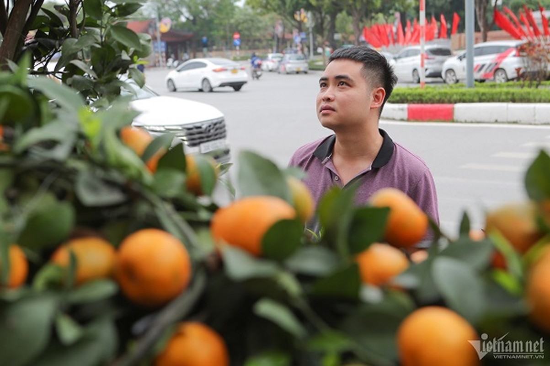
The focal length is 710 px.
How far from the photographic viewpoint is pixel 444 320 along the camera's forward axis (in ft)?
2.27

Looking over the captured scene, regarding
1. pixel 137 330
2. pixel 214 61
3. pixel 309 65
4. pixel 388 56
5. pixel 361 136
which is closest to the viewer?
pixel 137 330

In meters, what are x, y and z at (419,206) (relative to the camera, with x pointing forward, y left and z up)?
(2.52, -0.51, -0.08)

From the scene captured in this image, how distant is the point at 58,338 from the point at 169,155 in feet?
0.93

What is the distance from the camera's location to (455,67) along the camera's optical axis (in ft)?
67.2

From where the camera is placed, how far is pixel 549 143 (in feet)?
27.7

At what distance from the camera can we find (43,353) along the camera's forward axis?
2.15 ft

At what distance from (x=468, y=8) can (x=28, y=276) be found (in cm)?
1206

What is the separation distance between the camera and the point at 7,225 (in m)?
0.71

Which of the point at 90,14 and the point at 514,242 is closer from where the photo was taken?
the point at 514,242

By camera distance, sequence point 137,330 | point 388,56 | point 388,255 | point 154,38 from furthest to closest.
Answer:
point 154,38 > point 388,56 > point 388,255 > point 137,330

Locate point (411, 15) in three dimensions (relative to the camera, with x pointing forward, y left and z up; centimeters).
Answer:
(4406, -844, 1032)

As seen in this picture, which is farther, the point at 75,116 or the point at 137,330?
the point at 75,116

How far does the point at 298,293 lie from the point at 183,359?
0.13 meters

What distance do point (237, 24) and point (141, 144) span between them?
2375 inches

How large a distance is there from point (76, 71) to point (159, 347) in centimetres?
166

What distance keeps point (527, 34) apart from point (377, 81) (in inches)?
433

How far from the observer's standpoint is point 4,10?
224 centimetres

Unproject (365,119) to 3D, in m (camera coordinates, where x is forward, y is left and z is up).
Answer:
(2.79, -0.36, 0.25)

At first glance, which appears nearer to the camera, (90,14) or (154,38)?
(90,14)

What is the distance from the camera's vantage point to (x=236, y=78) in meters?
21.4

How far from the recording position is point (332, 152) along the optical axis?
280 cm

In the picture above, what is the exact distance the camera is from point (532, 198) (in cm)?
80
